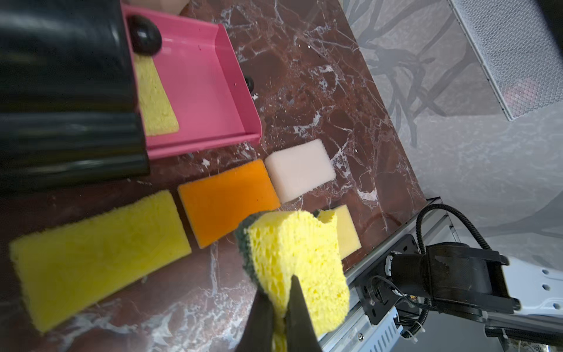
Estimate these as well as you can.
closer one? the orange sponge at (221, 198) / the pale yellow sponge at (75, 262)
Answer in JSON. -> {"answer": "pale yellow sponge"}
I need the width of the white sponge at (300, 167). (in centimeters) Answer in JSON. -> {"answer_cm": 6.9}
How far does the orange sponge at (221, 198) sit from the large yellow sponge at (292, 240)? (in centimeters) Answer in JSON. -> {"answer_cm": 17.0}
